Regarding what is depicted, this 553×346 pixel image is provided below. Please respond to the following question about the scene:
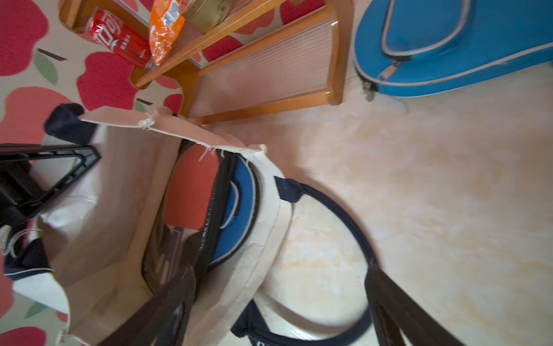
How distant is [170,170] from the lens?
41.5 cm

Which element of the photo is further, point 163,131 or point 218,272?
point 218,272

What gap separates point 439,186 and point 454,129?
2.55 inches

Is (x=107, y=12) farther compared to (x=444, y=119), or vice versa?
(x=107, y=12)

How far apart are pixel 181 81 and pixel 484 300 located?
769 millimetres

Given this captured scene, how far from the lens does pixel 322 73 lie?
0.354 m

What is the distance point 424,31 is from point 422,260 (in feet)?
0.785

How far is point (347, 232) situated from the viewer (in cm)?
25.2

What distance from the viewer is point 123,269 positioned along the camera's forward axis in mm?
366

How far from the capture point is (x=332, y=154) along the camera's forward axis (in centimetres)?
29.7

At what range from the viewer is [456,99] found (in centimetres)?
22.6

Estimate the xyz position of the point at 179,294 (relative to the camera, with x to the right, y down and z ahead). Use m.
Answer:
(-0.042, 0.051, 0.083)

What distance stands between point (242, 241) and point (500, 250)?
29.8 centimetres

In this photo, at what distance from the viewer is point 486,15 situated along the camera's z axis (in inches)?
7.72

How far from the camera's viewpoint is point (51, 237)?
0.235m

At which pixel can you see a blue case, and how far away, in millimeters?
[239, 209], 324 millimeters

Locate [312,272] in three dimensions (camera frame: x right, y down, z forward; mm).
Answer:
(47, 133, 264)

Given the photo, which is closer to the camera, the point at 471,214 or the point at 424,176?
the point at 471,214
